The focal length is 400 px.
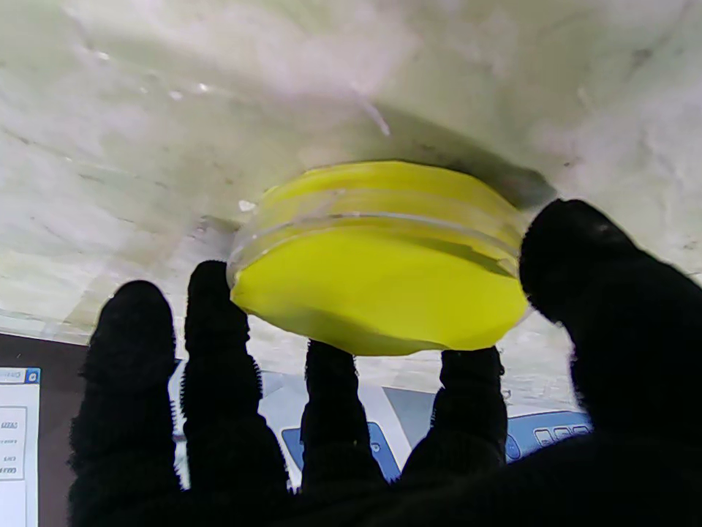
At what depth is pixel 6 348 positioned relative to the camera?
1.096 feet

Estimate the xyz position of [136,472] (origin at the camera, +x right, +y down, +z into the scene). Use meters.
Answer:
(-0.045, 0.043, 0.080)

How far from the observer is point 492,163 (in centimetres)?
9.3

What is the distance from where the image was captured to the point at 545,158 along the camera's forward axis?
0.301 ft

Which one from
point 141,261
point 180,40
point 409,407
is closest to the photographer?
point 180,40

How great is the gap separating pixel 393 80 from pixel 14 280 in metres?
0.20

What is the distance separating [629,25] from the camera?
6.4cm

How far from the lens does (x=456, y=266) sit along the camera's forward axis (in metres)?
0.09

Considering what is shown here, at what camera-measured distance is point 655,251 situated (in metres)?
0.13

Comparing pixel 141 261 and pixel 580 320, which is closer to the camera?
pixel 580 320

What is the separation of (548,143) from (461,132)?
0.063 feet

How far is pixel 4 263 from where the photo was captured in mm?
159

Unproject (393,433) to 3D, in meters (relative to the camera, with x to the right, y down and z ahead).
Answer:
(0.045, 0.182, 0.430)

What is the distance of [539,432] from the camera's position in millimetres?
506

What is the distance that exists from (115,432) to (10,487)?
0.35m

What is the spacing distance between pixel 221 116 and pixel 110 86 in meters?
0.02

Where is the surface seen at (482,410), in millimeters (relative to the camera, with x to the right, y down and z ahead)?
(36, 41, 113)

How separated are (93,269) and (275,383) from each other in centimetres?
27.4

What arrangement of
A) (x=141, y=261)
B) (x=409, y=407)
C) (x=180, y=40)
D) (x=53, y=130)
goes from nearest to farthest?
1. (x=180, y=40)
2. (x=53, y=130)
3. (x=141, y=261)
4. (x=409, y=407)

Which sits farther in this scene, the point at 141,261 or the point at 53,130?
the point at 141,261

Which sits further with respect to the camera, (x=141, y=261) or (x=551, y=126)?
(x=141, y=261)

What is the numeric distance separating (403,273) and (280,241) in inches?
1.16

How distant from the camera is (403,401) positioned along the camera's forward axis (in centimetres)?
45.4
